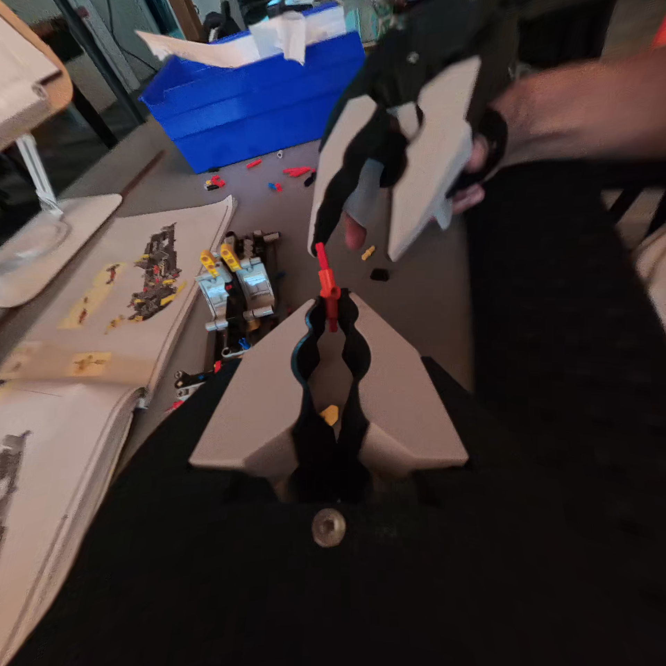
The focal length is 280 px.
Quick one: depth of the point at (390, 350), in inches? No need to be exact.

4 inches.

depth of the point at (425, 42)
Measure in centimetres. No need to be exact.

15 centimetres.

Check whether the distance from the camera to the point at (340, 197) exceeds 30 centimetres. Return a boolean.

False

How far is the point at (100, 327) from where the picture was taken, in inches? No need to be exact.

11 inches.

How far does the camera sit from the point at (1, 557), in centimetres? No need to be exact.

18 centimetres.

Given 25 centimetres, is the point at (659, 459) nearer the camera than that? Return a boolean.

True

